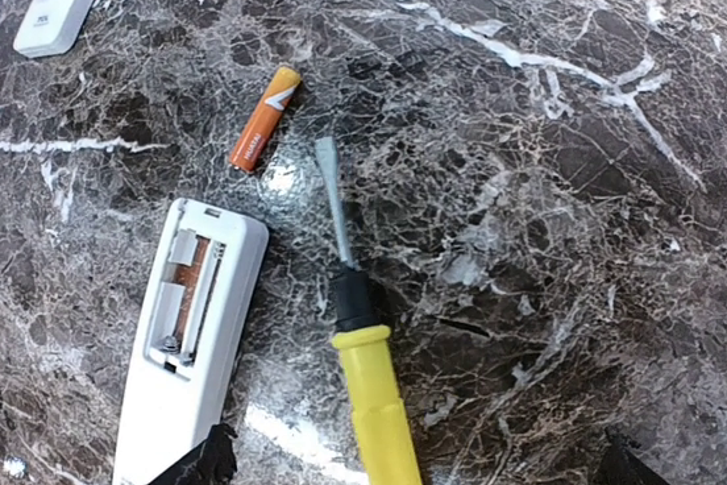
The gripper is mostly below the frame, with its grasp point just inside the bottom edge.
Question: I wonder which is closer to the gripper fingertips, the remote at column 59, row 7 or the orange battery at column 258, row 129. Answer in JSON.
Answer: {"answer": "orange battery"}

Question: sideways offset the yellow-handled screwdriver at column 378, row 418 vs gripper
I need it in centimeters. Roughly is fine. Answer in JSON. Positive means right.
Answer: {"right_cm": -1}

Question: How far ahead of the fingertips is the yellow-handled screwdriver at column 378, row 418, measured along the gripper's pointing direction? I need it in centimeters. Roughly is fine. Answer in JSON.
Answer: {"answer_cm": 3}

